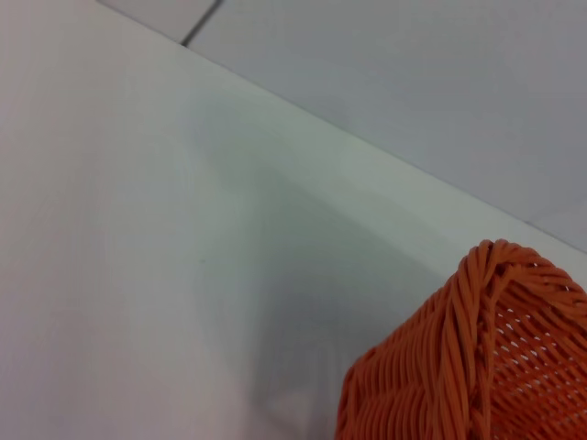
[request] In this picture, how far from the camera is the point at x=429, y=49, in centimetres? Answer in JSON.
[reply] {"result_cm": 35.5}
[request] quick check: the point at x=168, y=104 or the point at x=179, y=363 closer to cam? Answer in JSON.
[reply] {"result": "point at x=179, y=363"}
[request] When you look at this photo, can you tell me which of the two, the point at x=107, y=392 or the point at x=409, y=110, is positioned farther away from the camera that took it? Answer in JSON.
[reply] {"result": "point at x=409, y=110"}
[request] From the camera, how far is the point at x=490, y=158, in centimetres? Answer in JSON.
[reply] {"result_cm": 46.4}
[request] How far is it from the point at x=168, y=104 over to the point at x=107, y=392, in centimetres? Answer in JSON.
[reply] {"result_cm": 15.7}
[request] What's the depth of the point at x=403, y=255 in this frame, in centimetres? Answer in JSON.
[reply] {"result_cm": 39.3}
